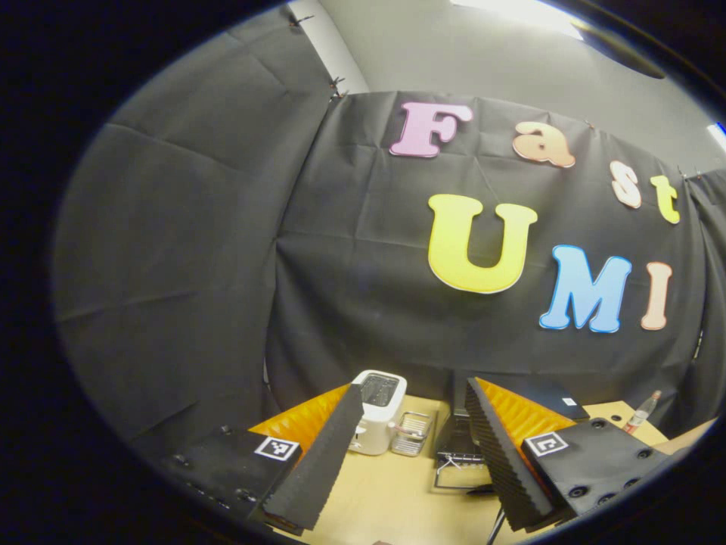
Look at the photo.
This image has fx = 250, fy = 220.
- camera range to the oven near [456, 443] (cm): 39.9
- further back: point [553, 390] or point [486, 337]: point [486, 337]
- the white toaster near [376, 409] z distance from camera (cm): 42.5
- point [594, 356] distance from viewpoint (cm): 51.4
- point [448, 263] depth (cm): 71.3
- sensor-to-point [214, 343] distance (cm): 54.0
